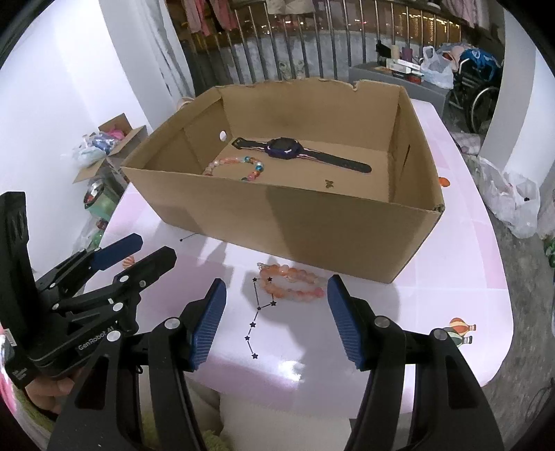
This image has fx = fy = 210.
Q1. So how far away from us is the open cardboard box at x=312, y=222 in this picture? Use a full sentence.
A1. The depth of the open cardboard box at x=312, y=222 is 13.9 cm.

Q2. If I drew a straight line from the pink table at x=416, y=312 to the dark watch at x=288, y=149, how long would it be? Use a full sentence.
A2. distance from the pink table at x=416, y=312 to the dark watch at x=288, y=149 is roughly 26.4 cm

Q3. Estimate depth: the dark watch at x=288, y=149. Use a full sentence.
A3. The distance from the camera to the dark watch at x=288, y=149 comes out to 29.6 cm.

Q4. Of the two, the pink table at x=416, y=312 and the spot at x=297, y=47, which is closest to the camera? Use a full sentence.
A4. Of the spot at x=297, y=47 and the pink table at x=416, y=312, the one nearer the lens is the pink table at x=416, y=312.

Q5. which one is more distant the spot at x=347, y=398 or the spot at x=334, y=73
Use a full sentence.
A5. Comparing the spot at x=347, y=398 with the spot at x=334, y=73, the object at greater depth is the spot at x=334, y=73.

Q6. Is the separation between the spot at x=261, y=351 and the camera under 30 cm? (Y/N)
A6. Y

